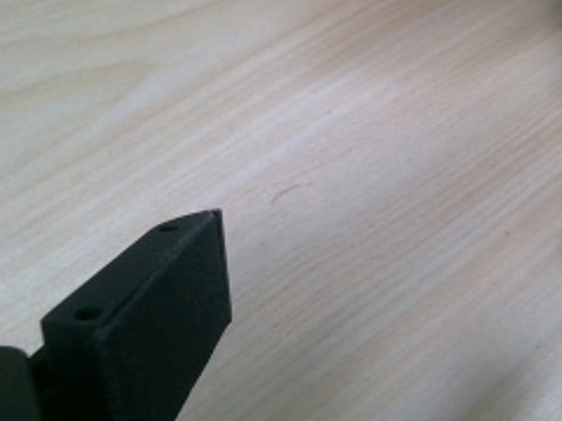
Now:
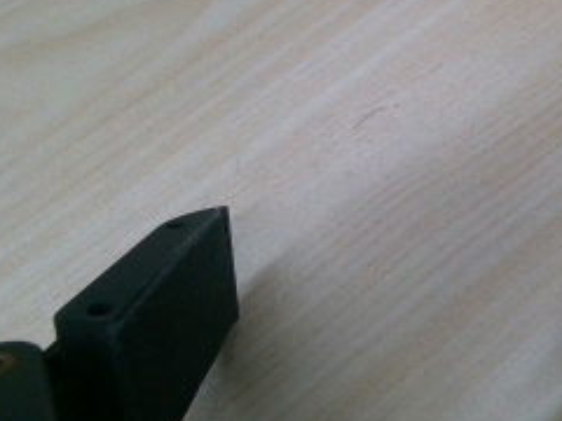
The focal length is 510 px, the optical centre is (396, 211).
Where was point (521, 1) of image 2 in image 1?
[422, 97]
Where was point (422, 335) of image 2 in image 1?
[316, 388]
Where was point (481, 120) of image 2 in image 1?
[380, 201]
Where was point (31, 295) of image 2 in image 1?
out of view
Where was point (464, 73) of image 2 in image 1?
[370, 159]
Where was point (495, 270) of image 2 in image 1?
[381, 332]
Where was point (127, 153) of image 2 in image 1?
[59, 213]
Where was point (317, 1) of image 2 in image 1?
[246, 82]
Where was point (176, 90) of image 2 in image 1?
[110, 156]
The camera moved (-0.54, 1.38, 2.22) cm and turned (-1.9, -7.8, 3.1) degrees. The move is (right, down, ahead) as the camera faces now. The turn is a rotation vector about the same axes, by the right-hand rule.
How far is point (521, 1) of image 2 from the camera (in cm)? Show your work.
In image 1: (422, 97)
Lens distortion: small
Corrected for the turn = (422, 97) rotated by (1.9, 7.8, -3.1) degrees = (486, 74)
Parallax in y = 74 - 1 = 73 px
Pixels from centre = 74 - 211 = -137 px
Depth = (focal length × move down - pixels from centre × move ahead) / parallax = (510 × 1.38 - (-137) × 2.22) / 73 = (703.8 - (-304.14)) / 73 = 1007.94 / 73 = 13.8 cm
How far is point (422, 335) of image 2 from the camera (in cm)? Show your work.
In image 1: (316, 388)
Lens distortion: small
Corrected for the turn = (316, 388) rotated by (1.9, 7.8, -3.1) degrees = (396, 370)
Parallax in y = 370 - 335 = 35 px
Pixels from centre = 370 - 211 = 159 px
Depth = (focal length × move down - pixels from centre × move ahead) / parallax = (510 × 1.38 - 159 × 2.22) / 35 = (703.8 - 352.98) / 35 = 350.82 / 35 = 10.0 cm
